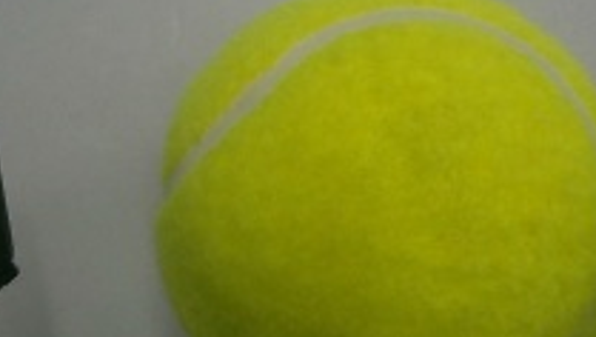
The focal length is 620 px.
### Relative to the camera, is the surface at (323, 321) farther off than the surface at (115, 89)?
nope

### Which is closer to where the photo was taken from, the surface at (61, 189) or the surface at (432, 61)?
surface at (432, 61)

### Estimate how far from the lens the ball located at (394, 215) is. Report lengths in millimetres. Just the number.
65

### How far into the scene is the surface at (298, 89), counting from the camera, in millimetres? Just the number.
71

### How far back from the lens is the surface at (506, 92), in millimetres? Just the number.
69

